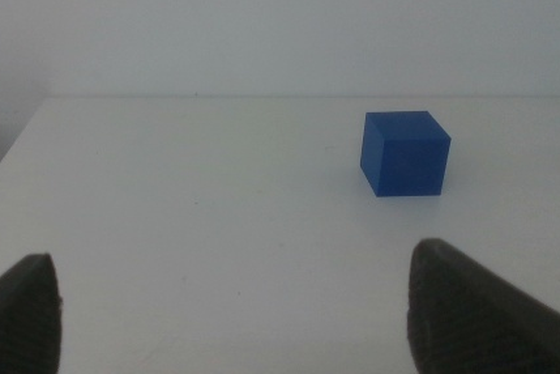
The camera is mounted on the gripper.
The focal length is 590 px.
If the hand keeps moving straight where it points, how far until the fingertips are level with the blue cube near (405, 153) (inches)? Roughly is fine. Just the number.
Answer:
12
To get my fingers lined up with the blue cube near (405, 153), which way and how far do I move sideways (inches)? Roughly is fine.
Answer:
right: 5
